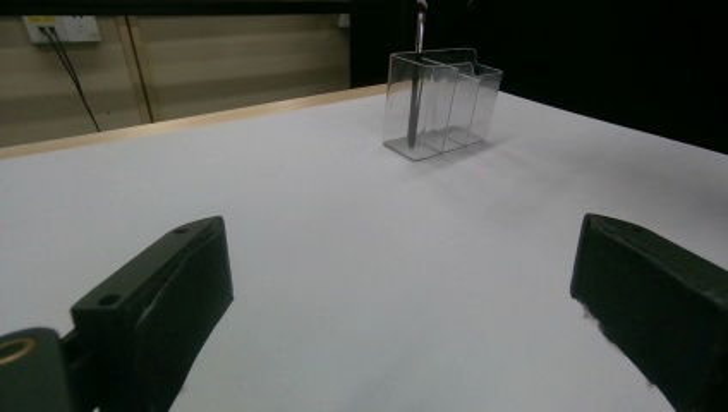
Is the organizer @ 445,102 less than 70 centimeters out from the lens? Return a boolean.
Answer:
true
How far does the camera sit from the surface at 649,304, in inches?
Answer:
Its depth is about 2.8 inches.
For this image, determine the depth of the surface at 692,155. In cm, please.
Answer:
I'd say 47.3 centimeters.
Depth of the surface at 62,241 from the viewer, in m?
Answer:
Somewhere near 0.257 meters.
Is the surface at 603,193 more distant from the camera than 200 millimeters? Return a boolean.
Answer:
true
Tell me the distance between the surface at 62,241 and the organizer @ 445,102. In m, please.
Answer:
The distance is about 0.346 meters.
